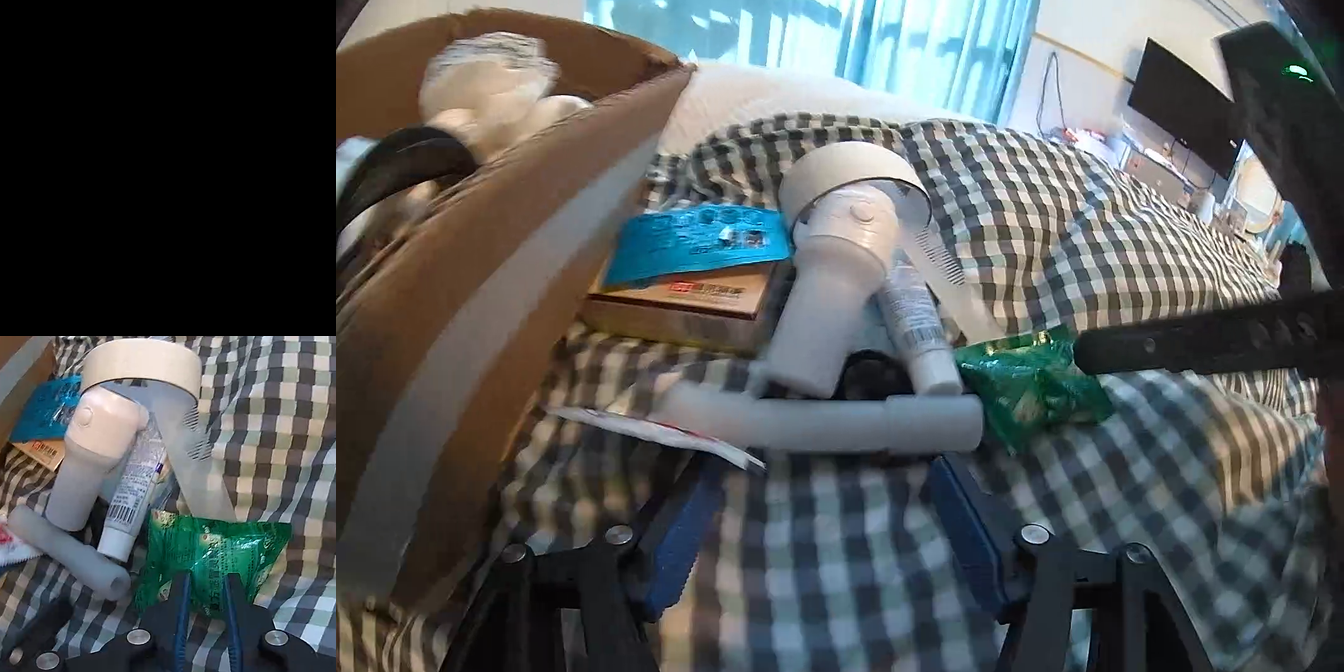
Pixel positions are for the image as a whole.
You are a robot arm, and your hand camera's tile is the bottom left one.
So how far away from us is the white tube at (131, 494) in this picture (centimetres)? Digits only. Answer: 16.7
Which of the two, the white cylinder at (67, 549) or the green packet at (210, 552), is further from the camera? Answer: white cylinder
Width across the white tube at (131, 494), please. [centimetres] Digits only. Answer: 2.3
Judging from the image, how far is the green packet at (210, 552) from the white cylinder at (67, 549) (centimetres)? Digits only. Answer: 9.0
The white tube at (131, 494) length (centimetres)? Digits only. Answer: 7.9
